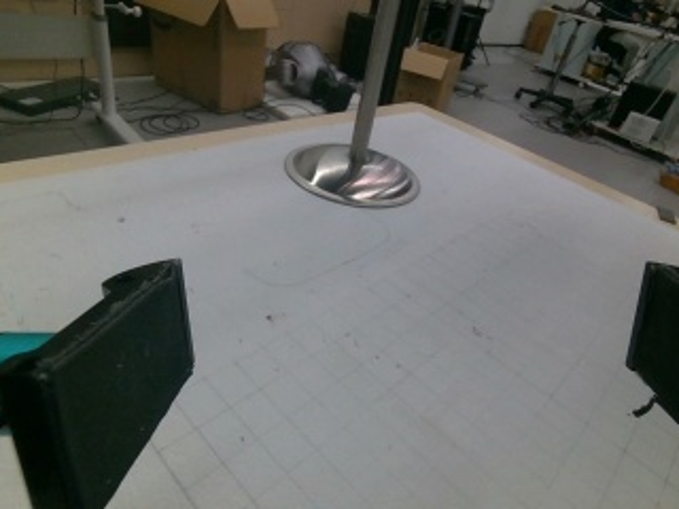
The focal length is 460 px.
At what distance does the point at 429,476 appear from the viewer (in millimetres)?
230

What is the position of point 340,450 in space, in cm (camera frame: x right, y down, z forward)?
(0.1, 10.0, 23.5)

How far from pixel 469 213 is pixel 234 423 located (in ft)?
1.099

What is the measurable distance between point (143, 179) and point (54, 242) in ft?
0.369

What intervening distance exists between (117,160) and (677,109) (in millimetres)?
3782

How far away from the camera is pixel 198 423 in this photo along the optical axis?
0.235 meters

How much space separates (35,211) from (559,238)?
473mm

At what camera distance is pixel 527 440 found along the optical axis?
0.258m

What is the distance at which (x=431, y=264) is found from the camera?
390 millimetres

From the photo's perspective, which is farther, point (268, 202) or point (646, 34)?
point (646, 34)

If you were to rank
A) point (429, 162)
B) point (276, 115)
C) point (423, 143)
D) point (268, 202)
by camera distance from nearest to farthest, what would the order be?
point (268, 202)
point (429, 162)
point (423, 143)
point (276, 115)

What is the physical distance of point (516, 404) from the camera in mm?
278

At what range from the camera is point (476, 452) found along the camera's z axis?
24.6 centimetres

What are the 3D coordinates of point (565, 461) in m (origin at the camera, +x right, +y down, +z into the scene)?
(0.126, 0.116, 0.250)

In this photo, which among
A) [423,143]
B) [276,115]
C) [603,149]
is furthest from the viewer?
[603,149]

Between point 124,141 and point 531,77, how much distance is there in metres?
3.942

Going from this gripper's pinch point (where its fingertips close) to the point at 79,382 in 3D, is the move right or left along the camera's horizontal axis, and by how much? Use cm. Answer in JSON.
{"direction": "left", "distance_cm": 4.7}

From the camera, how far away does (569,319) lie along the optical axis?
35.8 cm

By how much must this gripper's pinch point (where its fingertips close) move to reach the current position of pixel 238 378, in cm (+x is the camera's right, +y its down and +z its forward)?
(-7.2, 6.2, 14.9)

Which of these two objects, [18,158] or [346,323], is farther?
[18,158]

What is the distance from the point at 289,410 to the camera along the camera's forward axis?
0.821ft

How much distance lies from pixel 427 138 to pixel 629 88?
327.2 centimetres

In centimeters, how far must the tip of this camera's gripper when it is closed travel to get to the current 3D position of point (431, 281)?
26.4

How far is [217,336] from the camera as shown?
11.24 inches

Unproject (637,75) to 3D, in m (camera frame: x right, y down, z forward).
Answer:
(2.138, -1.288, 3.170)

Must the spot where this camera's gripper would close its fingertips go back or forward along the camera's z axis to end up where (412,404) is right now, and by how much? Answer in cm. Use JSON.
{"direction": "forward", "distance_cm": 15.4}

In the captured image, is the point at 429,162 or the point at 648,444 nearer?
the point at 648,444
